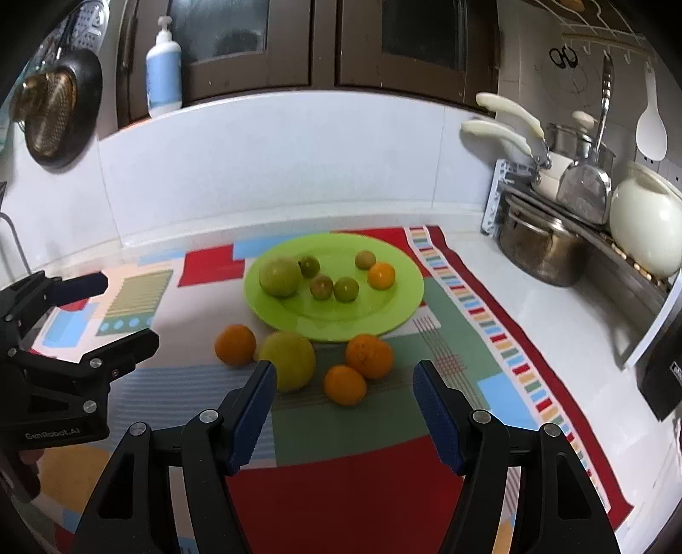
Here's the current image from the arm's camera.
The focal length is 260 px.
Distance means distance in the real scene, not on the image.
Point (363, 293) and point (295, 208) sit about 7.7in from each other.
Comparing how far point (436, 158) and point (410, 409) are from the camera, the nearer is point (410, 409).
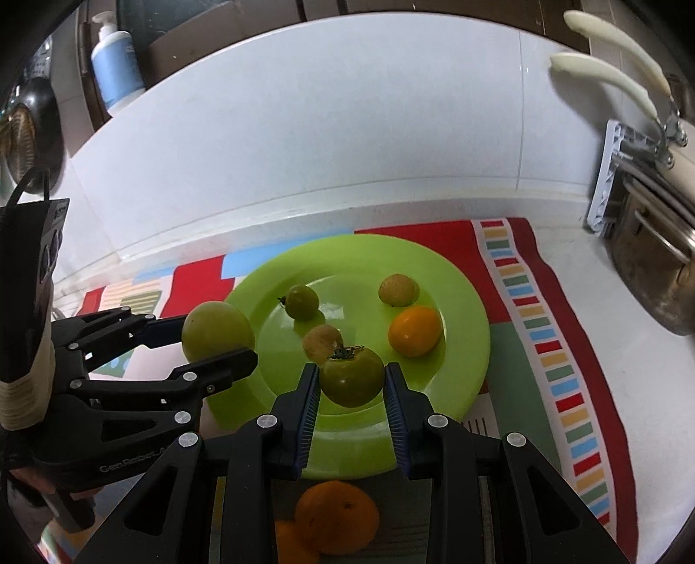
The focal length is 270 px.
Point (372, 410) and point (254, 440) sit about 4.1in from each other.
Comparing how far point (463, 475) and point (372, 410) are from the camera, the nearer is point (463, 475).
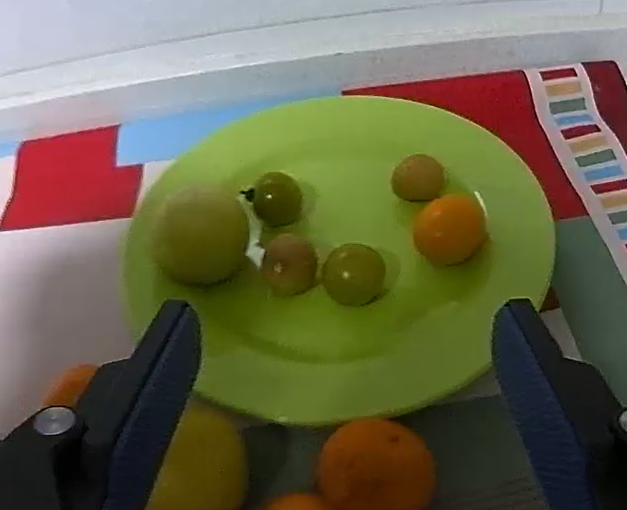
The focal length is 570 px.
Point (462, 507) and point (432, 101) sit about 9.9in from each other.
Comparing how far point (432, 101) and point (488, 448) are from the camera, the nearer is point (488, 448).
